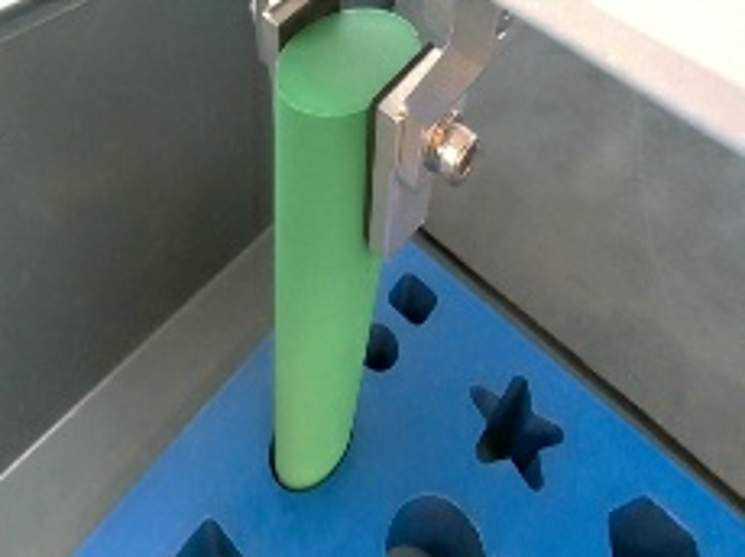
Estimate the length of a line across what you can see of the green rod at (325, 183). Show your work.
Actual size ≈ 14.7 cm
Edges: (275, 468), (356, 12)
Size in pixels = sqrt((356 - 275)^2 + (468 - 12)^2) = 463 px
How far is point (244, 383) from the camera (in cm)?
23.9
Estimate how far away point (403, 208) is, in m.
0.12
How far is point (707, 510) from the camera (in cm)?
22.7
